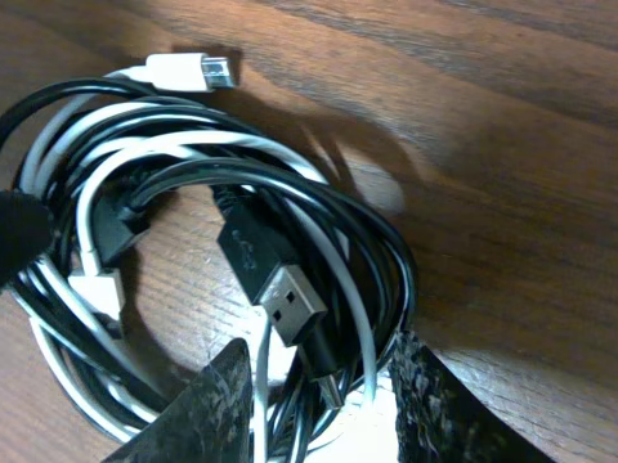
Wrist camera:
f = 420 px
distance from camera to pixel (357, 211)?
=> Approximately 9.5 cm.
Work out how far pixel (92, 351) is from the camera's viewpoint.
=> Approximately 12.8 cm.
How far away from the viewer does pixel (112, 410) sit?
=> Approximately 12.9 cm.
